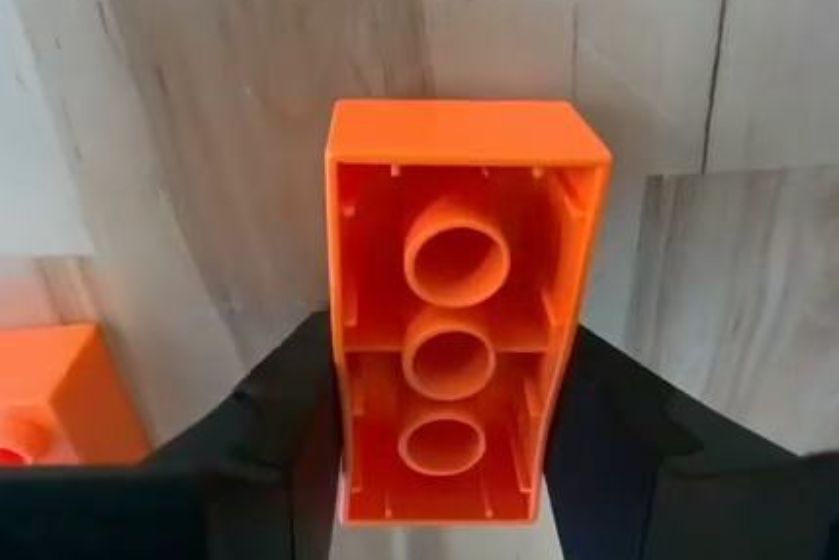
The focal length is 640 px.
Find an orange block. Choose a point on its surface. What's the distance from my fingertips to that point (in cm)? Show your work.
Where the fingertips would meet: pixel (439, 346), depth ≈ 11.0 cm
Orange block: pixel (464, 179), depth ≈ 7.8 cm
Forward = object depth - fingertip depth = 7.8 - 11.0 = -3.2 cm
Right of the fingertips ≈ 0.0 cm
Down from the fingertips ≈ -2.6 cm
Distance = sqrt(forward^2 + right^2 + down^2) = sqrt((-3.2)^2 + 0.0^2 + (-2.6)^2) = 4.1 cm
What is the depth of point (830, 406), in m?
0.118
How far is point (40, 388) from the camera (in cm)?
9.7
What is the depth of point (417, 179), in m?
0.080
